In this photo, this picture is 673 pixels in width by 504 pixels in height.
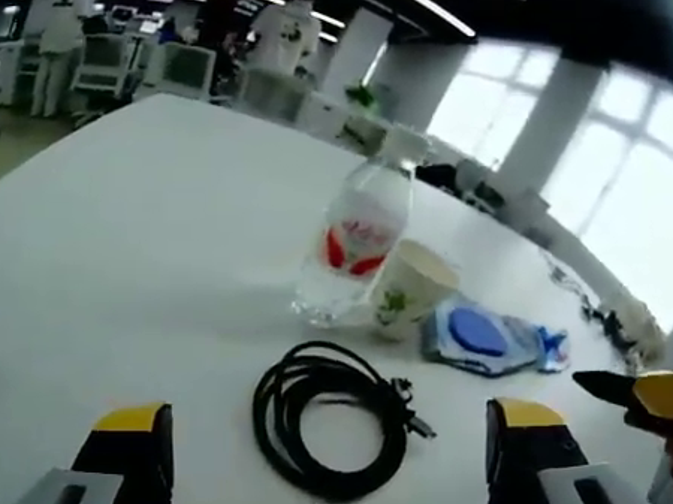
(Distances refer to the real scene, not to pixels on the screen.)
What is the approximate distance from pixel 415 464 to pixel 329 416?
7.5 cm

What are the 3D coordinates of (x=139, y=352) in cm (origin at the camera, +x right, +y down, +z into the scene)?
(-12.8, 6.4, 17.1)

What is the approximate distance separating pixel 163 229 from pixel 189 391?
181mm

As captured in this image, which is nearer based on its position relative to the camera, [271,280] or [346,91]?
[271,280]

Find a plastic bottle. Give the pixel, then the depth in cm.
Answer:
(359, 235), 22.2 cm

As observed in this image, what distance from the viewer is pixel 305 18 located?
6.570 ft

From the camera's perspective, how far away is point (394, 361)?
276 mm

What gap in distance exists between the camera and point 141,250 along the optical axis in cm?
24.6

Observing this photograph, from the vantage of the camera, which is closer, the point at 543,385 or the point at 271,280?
the point at 271,280

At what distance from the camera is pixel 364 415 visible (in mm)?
210

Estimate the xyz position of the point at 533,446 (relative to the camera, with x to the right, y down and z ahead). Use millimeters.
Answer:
(58, 54, 65)

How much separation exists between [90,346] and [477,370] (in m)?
0.363

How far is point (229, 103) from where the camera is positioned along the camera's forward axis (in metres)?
1.921

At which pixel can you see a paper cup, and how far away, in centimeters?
(409, 284), 26.5 centimeters

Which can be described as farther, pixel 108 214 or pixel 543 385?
pixel 543 385

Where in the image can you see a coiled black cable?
(328,418)

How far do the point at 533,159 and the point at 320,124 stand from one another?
2.137m

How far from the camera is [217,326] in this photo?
222 millimetres

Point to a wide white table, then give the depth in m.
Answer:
(80, 262), 0.199 m

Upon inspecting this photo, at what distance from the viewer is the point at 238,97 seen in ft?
6.129

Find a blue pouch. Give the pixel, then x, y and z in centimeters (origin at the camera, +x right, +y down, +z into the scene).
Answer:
(486,340), at (19.1, 10.8, 35.7)

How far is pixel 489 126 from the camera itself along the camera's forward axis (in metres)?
3.218
